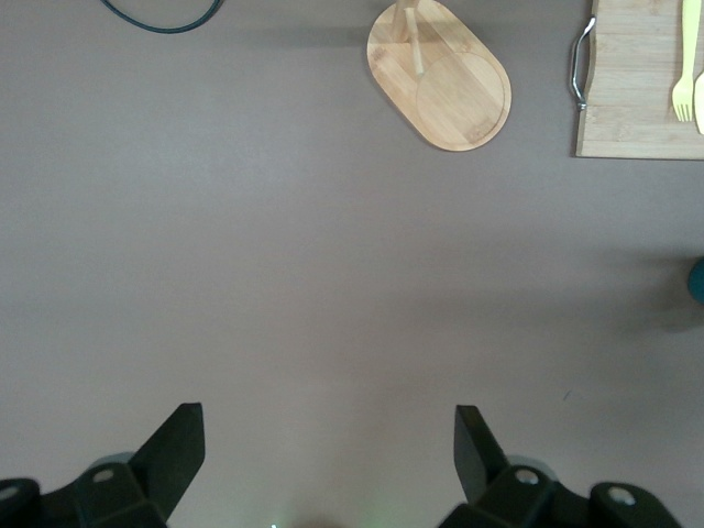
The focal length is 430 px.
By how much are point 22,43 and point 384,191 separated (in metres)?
0.530

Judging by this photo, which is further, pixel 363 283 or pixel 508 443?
pixel 508 443

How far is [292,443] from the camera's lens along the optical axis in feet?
2.208

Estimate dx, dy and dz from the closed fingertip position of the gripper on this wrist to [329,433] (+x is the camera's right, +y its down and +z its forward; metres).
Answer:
(-0.031, 0.198, 0.505)

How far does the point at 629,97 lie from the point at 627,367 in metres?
0.393

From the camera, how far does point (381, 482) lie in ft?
2.241

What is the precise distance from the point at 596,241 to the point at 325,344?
1.397 feet

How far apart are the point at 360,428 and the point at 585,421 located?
0.353 m

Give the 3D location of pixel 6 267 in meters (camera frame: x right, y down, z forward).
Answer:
(-0.519, -0.001, 0.628)

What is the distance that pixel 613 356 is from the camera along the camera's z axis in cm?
64.4

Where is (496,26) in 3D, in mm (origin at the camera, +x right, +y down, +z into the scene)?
(189, -324, 566)

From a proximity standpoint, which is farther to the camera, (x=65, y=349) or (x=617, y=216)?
(x=65, y=349)

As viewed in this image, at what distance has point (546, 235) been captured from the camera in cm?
61.4

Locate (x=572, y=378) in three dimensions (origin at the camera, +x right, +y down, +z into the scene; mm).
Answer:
(333, 169, 650)

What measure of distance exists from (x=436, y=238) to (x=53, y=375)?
2.047ft

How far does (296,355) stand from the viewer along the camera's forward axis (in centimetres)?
64.8

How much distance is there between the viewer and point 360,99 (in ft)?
1.916

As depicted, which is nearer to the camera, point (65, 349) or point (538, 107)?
point (538, 107)

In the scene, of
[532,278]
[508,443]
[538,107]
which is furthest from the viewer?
[508,443]

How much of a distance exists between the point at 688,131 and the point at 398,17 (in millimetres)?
419

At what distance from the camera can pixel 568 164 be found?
59.6 centimetres

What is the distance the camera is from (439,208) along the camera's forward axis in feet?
1.995

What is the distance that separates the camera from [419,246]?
2.026 feet

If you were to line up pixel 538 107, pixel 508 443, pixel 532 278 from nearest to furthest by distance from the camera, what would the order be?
pixel 538 107
pixel 532 278
pixel 508 443

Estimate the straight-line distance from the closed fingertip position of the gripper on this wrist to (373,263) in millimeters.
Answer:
465

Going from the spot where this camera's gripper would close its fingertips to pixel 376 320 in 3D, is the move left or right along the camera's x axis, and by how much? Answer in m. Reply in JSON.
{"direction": "right", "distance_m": 0.042}

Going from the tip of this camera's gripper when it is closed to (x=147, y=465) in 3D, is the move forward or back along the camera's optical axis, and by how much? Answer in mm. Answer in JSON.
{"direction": "back", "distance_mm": 50}
